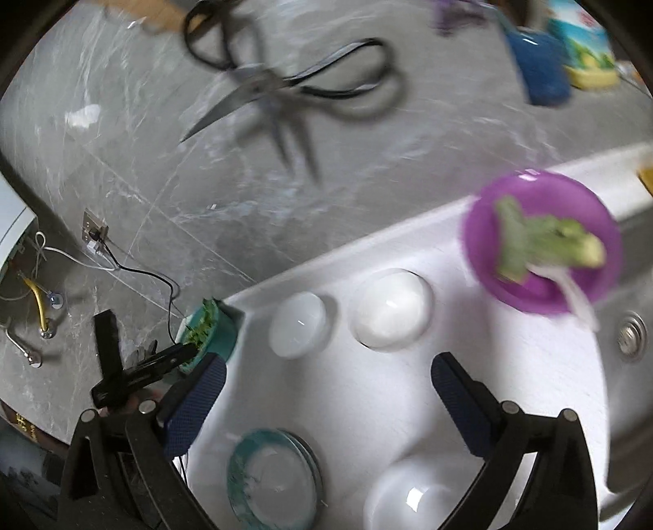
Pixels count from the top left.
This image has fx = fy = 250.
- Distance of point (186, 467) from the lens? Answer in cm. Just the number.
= 43.5
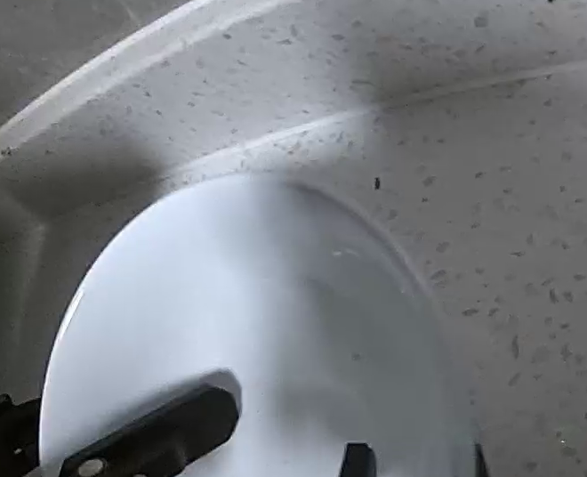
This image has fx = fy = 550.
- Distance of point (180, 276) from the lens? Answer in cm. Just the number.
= 14.6
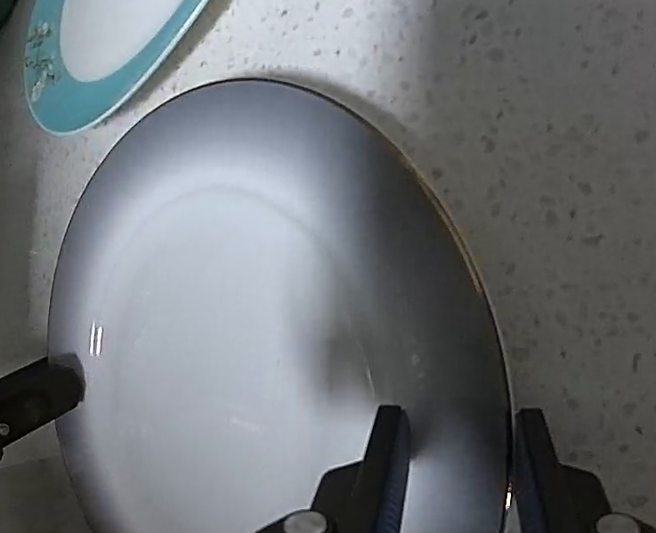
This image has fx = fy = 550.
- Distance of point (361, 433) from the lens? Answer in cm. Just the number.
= 14.3
